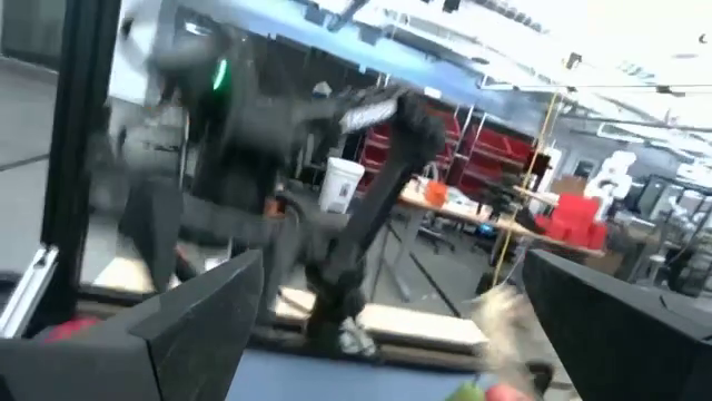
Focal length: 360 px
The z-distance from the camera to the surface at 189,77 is 27.3 cm.
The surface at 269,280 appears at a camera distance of 24.5 cm.
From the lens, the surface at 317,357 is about 54.4 cm away.
